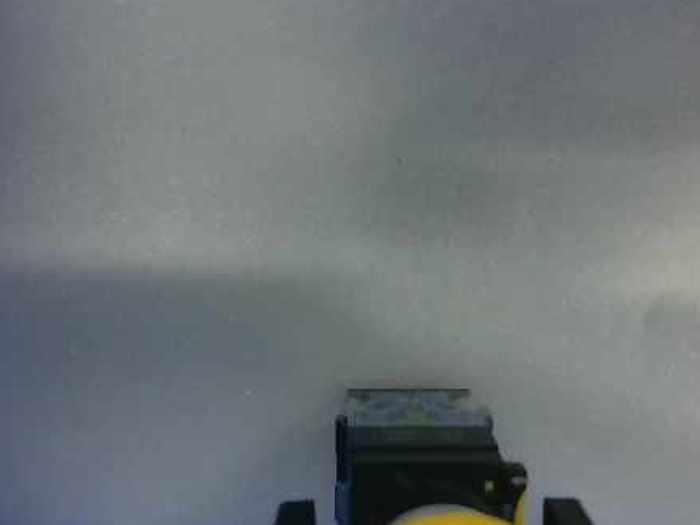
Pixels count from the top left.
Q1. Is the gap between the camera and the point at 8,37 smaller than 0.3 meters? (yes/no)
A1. yes

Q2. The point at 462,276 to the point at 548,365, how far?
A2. ~0.03 meters

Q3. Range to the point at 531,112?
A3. ~0.19 meters

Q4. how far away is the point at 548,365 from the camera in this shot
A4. ~0.20 meters

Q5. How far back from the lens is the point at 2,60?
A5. ~0.18 meters

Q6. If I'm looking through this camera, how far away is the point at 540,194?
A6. ~0.19 meters

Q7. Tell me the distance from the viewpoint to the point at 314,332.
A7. ~0.19 meters

